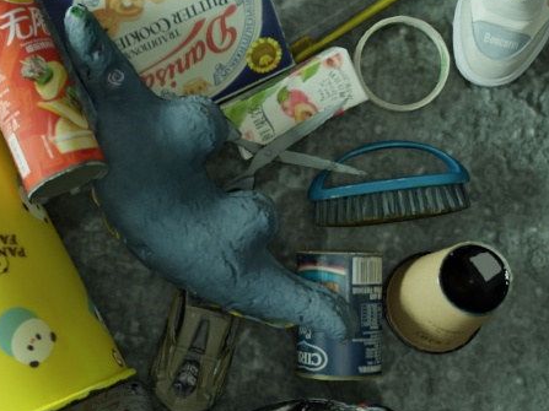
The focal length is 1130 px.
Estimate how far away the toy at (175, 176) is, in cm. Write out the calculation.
Opposite edges: (72, 4), (281, 327)
Actual span across the line of sight ~ 32.3 cm
Span in pixels = sqrt((281 - 72)**2 + (327 - 4)**2) = 385 px
Depth = focal length * actual span / span in pixels = 1130 * 32.3 / 385 = 94.8 cm
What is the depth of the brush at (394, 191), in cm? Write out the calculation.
Opposite edges: (308, 191), (469, 172)
Actual span across the line of sight ~ 14.3 cm
Span in pixels = sqrt((469 - 308)**2 + (191 - 172)**2) = 162 px
Depth = focal length * actual span / span in pixels = 1130 * 14.3 / 162 = 99.7 cm
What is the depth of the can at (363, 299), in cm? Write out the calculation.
Opposite edges: (340, 251), (339, 380)
Actual span across the line of sight ~ 11.3 cm
Span in pixels = sqrt((340 - 339)**2 + (380 - 251)**2) = 129 px
Depth = focal length * actual span / span in pixels = 1130 * 11.3 / 129 = 99.0 cm
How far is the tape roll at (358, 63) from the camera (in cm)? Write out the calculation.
Opposite edges: (352, 63), (451, 63)
Actual span across the line of sight ~ 8.9 cm
Span in pixels = 451 - 352 = 99 px
Depth = focal length * actual span / span in pixels = 1130 * 8.9 / 99 = 101.6 cm
